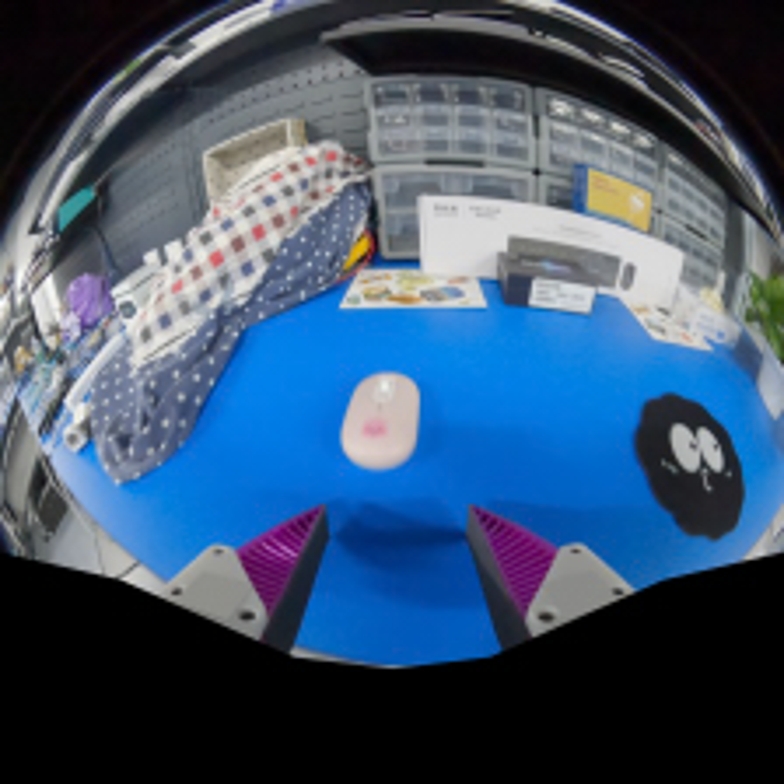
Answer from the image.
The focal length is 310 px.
true width of the pale pink-white mouse near 379,414 - 58 mm
the pale pink-white mouse near 379,414 compared to the checked cloth near 211,299, nearer - the pale pink-white mouse
dist the pale pink-white mouse near 379,414 to the checked cloth near 211,299 - 313 mm
